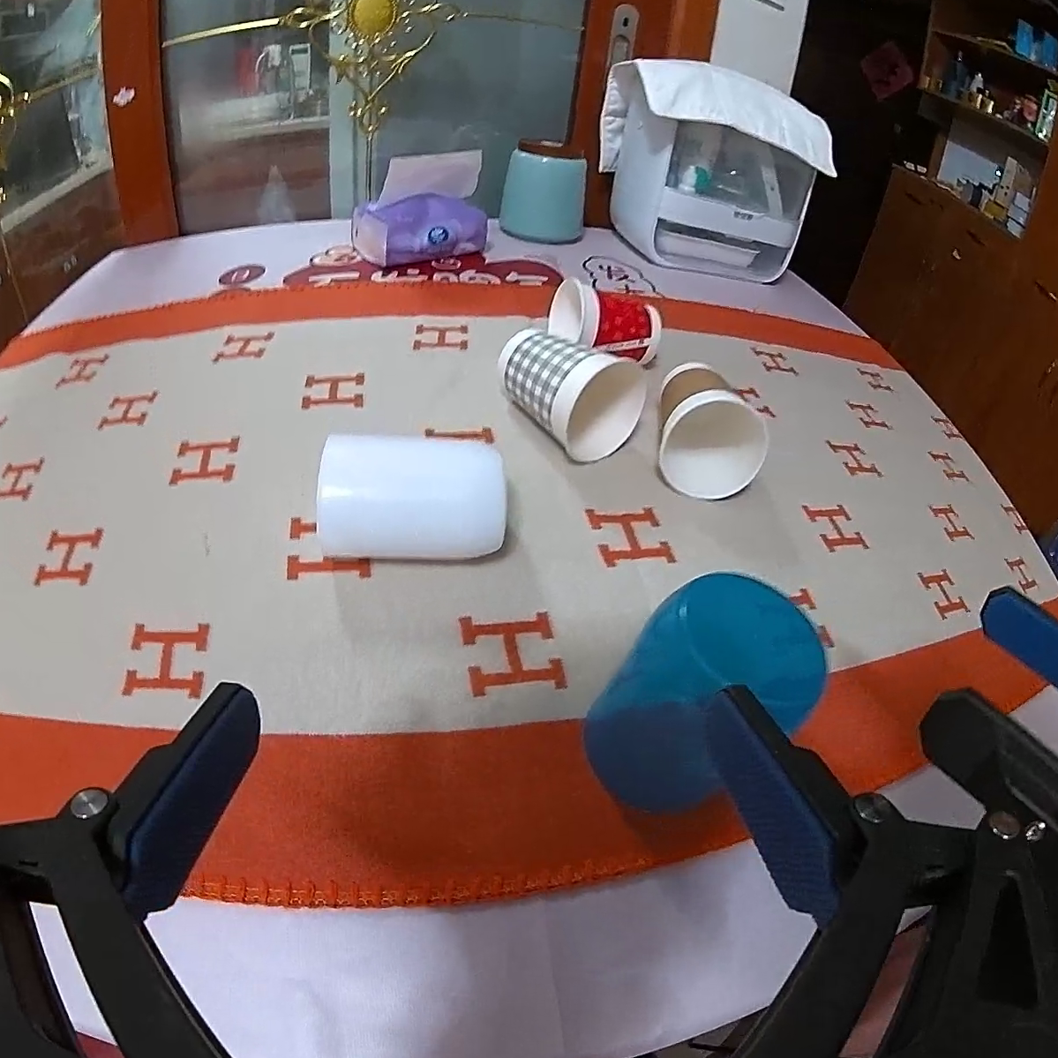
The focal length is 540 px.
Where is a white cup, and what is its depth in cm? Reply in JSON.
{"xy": [392, 498], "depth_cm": 25.2}
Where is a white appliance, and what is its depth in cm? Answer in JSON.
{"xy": [716, 160], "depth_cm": 52.7}
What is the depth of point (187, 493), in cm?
30.9
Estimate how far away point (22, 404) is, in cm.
36.5
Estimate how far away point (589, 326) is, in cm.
38.6
